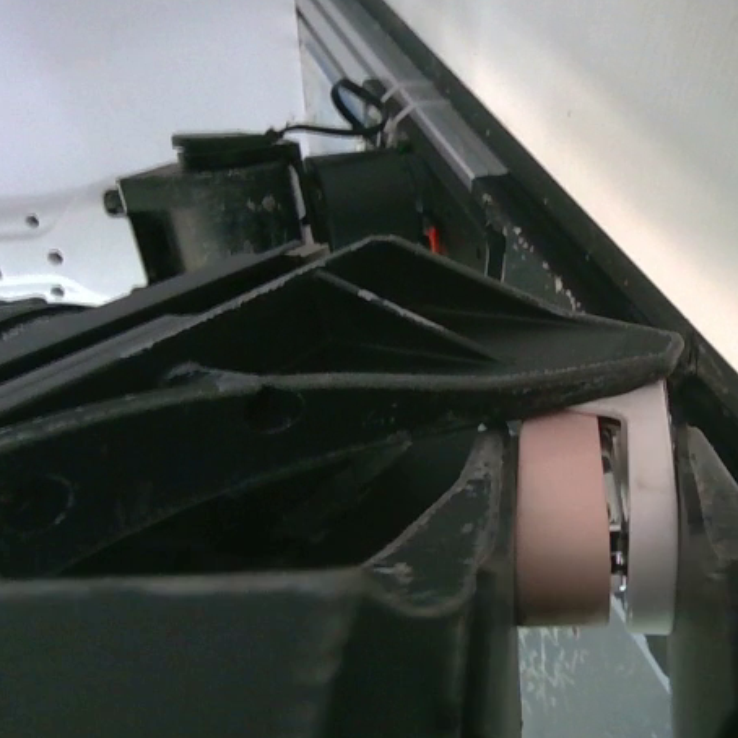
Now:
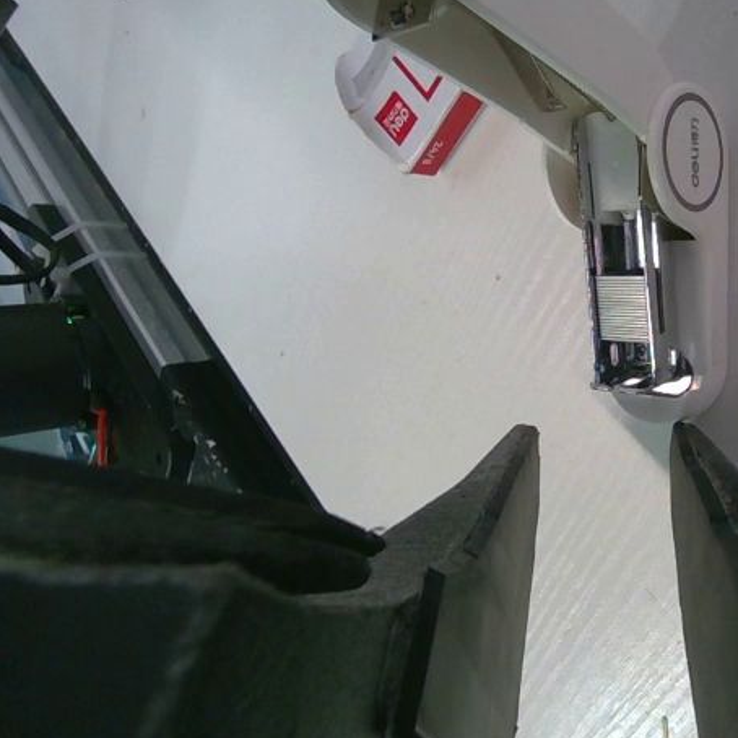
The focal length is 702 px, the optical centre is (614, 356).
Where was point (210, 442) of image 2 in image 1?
[517, 230]
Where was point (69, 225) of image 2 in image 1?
[389, 89]
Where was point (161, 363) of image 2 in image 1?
[471, 177]
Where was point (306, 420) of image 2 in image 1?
[597, 168]
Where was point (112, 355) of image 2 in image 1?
[436, 180]
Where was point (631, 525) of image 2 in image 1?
out of view
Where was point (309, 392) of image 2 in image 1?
[597, 140]
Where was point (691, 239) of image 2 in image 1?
out of view
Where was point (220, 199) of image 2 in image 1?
out of view
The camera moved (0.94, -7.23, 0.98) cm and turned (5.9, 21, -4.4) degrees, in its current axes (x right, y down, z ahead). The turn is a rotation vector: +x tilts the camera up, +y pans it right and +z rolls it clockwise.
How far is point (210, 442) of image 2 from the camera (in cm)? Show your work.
In image 1: (517, 230)
Lens distortion: small
With the camera's turn undone = (517, 230) rotated by (-5.9, -21, 4.4) degrees = (240, 275)
Shift in y = 275 - 442 = -167 px
Pixels from centre = 275 - 356 = -81 px
Depth = (focal length * move down - pixels from centre * move ahead) / shift = (702 * (-7.23) - (-81) * 0.98) / (-167) = (-5075.46 - (-79.38)) / (-167) = -4996.08 / (-167) = 29.9 cm
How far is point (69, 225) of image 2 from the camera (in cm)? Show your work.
In image 1: (389, 89)
Lens distortion: too large to triangulate
Estimated depth ~ 36.9 cm
